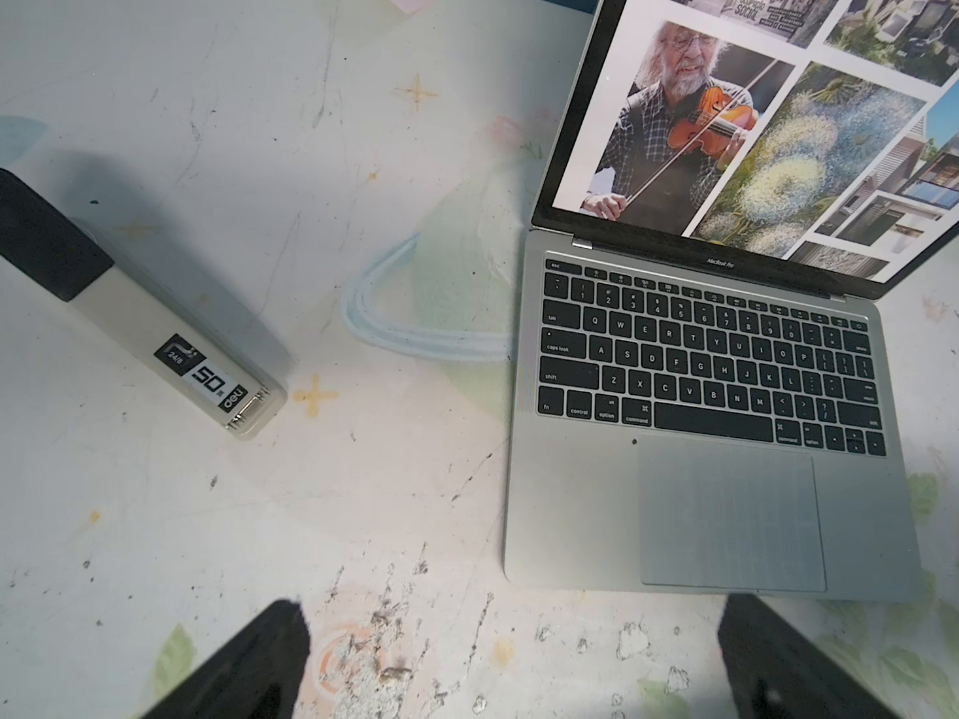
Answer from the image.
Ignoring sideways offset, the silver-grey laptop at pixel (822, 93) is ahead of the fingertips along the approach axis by 21 cm.
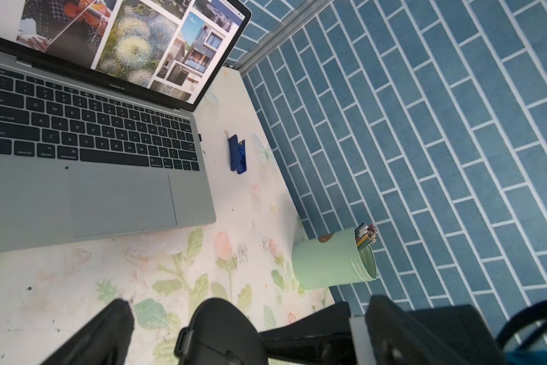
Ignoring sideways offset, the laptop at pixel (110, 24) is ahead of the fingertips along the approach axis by 31 cm.
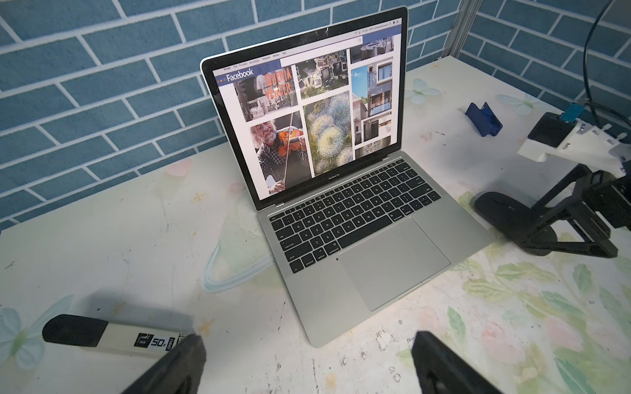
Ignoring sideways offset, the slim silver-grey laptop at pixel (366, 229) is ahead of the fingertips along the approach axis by 24 cm.
